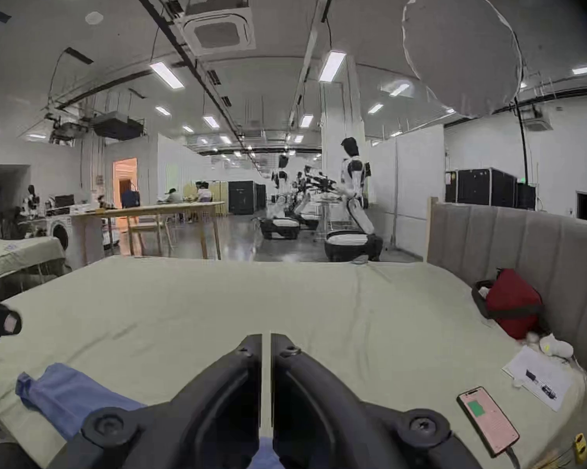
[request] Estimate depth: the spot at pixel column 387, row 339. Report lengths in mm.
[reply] 489
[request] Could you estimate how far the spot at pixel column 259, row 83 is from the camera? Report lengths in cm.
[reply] 629.2
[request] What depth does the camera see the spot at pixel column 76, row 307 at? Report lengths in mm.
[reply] 477
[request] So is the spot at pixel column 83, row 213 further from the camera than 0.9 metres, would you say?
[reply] Yes
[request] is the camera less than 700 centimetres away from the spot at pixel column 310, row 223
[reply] Yes
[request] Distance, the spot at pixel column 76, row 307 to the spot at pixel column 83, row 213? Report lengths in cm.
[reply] 198.0
